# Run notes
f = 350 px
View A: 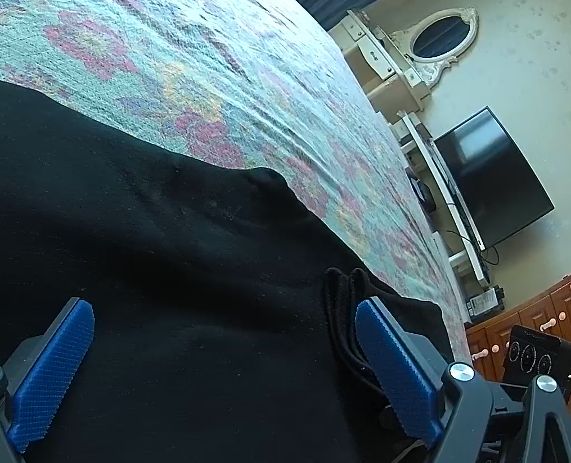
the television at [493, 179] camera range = 1.79m
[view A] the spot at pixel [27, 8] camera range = 0.15m
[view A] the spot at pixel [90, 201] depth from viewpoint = 0.12m
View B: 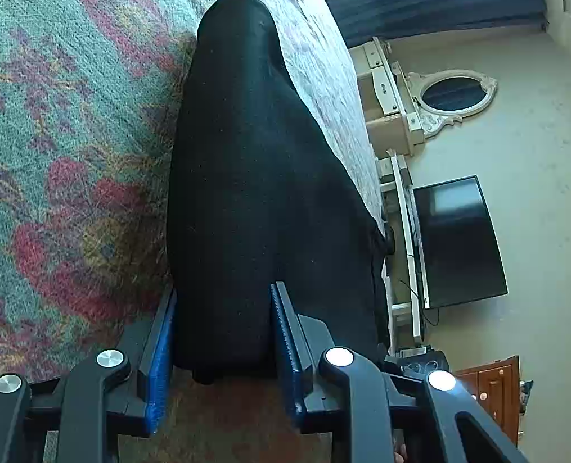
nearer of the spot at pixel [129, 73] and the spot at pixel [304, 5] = the spot at pixel [129, 73]
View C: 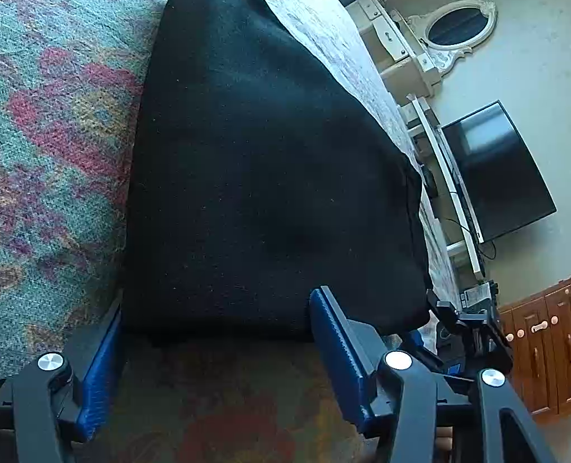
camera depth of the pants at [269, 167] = 0.15m
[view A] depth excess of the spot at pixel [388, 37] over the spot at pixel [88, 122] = 2.59m
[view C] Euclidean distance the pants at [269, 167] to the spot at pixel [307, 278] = 0.05m
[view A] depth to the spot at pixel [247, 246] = 0.21m
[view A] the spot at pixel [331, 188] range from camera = 0.44m
